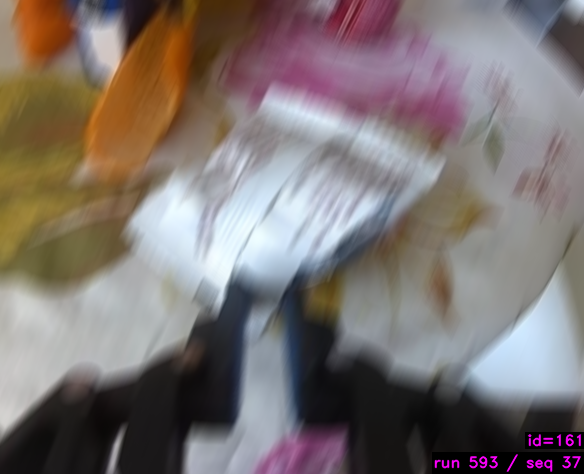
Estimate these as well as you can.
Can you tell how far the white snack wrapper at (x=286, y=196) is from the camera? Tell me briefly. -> The depth is 4.5 inches.
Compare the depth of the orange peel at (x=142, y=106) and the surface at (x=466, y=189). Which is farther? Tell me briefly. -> The farther one is the surface at (x=466, y=189).
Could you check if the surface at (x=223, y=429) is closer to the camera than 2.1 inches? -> No.
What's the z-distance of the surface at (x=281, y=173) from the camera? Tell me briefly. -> Estimated at 4.6 inches.
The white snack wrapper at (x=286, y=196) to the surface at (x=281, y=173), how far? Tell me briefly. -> The distance is about 0.4 inches.
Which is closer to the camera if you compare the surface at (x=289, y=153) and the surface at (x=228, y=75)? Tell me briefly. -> The surface at (x=289, y=153) is nearer.
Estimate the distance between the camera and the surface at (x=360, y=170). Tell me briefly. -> It's roughly 4.6 inches from the lens.
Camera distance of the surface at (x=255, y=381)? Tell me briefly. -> Roughly 4.8 inches from the viewpoint.
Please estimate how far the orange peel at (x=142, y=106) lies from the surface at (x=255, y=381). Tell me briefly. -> Around 4.6 inches, point to point.
